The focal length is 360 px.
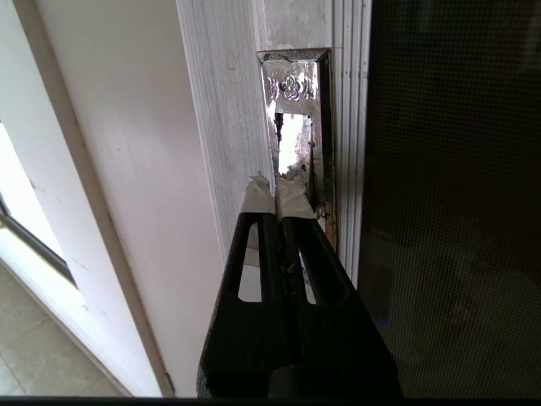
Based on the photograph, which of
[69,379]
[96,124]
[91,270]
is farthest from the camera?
[69,379]

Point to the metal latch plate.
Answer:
[295, 113]

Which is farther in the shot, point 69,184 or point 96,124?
point 69,184

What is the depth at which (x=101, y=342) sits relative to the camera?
4.666 ft

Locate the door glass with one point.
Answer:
[478,197]

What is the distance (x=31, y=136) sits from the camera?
83.1 cm

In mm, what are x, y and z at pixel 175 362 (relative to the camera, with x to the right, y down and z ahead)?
(-267, 444, 999)

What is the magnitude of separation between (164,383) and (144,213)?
0.71m

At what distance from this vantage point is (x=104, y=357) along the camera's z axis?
1.52m

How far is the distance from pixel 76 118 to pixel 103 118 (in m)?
0.13

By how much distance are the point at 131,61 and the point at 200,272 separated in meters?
0.36

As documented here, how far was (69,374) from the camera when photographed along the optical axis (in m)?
1.67

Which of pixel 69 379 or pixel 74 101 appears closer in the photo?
pixel 74 101

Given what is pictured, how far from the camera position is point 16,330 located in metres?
1.94

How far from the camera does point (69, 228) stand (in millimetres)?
964

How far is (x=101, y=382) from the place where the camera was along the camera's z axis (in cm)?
162.2

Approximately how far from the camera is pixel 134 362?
119.0cm

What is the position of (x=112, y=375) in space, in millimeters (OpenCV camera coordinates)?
(-706, 767, 1568)

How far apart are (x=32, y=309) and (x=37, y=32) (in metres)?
1.97
